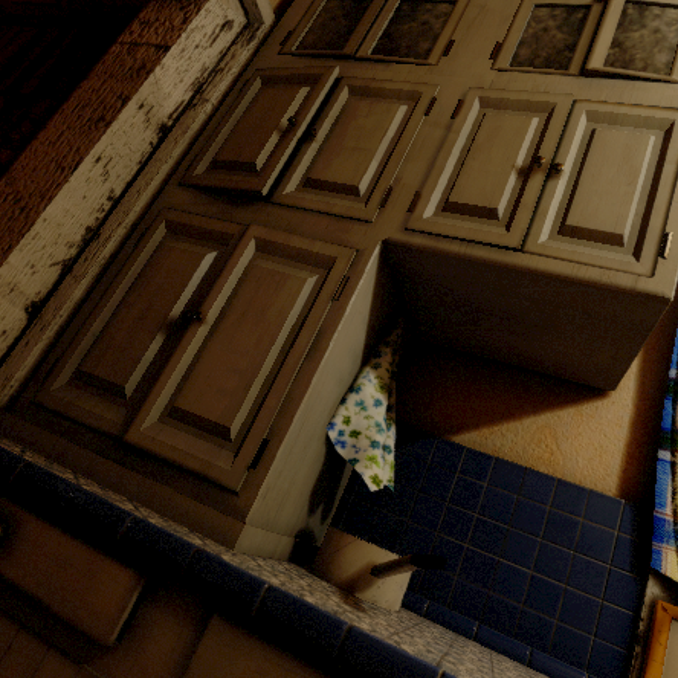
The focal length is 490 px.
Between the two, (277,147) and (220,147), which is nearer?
(277,147)

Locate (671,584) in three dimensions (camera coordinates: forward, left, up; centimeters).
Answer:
(106, -77, -57)

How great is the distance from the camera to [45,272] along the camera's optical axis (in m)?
1.26

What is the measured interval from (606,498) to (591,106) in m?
0.97

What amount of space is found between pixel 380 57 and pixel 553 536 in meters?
1.40

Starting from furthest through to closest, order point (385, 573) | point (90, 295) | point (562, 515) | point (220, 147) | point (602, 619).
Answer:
1. point (220, 147)
2. point (90, 295)
3. point (562, 515)
4. point (602, 619)
5. point (385, 573)

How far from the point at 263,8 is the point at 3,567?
1.67 metres

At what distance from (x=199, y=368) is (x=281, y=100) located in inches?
32.9

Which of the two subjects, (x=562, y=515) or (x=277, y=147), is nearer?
(x=562, y=515)

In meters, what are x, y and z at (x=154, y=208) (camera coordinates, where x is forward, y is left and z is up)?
(1.41, 0.50, 0.36)

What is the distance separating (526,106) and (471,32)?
1.17ft

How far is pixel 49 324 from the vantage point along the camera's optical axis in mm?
1264

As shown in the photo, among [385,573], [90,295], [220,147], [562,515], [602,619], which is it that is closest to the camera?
[385,573]

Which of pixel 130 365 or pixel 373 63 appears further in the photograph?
pixel 373 63

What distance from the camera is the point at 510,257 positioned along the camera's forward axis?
104 centimetres

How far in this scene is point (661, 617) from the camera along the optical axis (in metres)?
1.01

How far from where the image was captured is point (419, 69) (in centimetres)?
140

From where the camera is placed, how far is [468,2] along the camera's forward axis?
148cm

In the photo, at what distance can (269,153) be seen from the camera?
1.36 metres

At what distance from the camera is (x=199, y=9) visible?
149cm

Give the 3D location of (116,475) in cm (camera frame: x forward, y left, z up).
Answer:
(102, 45, -28)

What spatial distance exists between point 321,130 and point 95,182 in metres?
0.60

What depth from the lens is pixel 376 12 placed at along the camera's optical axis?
155 centimetres
